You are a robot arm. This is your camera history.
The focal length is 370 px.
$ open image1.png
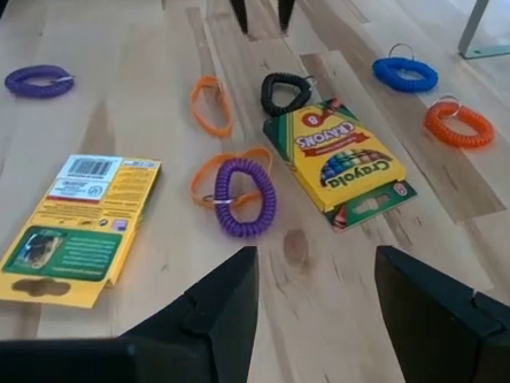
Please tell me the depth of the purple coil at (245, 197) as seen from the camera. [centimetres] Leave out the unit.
26.3
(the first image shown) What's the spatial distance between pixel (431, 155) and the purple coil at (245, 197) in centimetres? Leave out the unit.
15.0
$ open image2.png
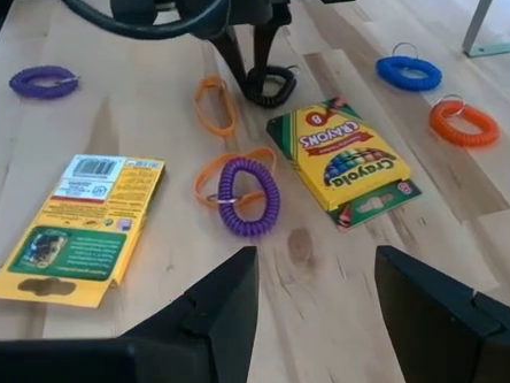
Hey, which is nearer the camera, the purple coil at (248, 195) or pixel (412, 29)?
purple coil at (248, 195)
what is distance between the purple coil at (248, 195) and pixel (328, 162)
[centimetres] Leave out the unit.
6.3
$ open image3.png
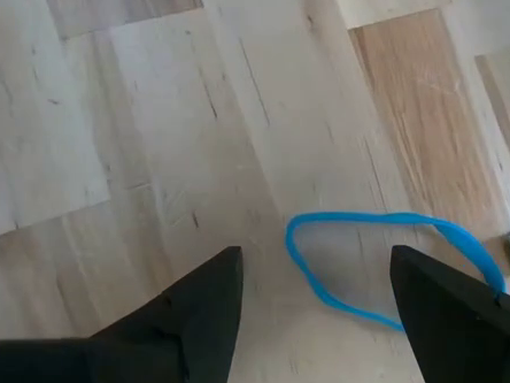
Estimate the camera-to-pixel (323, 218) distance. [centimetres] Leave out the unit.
11.6
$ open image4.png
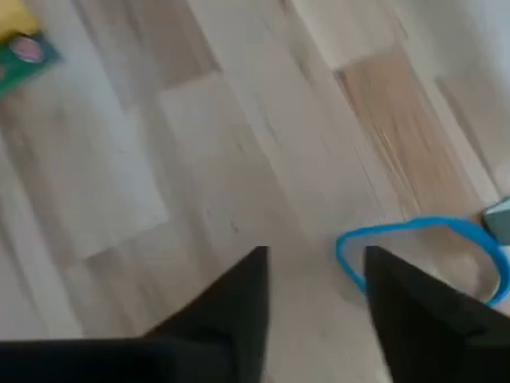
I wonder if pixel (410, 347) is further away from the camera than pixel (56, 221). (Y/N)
N
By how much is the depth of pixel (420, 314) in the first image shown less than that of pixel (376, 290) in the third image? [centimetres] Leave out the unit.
4.0
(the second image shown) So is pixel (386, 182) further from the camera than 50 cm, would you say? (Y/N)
N
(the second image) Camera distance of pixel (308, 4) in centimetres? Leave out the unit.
45.2
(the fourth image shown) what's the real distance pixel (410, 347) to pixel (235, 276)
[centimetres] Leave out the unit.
3.9
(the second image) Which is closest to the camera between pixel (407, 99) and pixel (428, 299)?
pixel (428, 299)
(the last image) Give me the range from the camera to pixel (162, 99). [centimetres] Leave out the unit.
15.6
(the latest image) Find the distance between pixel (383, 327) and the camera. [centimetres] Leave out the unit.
8.8
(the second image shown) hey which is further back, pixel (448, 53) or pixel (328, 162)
pixel (448, 53)
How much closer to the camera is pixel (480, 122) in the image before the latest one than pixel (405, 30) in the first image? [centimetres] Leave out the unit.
27.9
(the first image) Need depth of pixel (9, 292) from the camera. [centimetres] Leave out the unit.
22.0
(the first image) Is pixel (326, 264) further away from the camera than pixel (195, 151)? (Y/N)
N
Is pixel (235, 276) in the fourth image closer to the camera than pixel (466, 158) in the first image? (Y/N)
Y
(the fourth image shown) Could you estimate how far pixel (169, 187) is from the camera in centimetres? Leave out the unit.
14.9
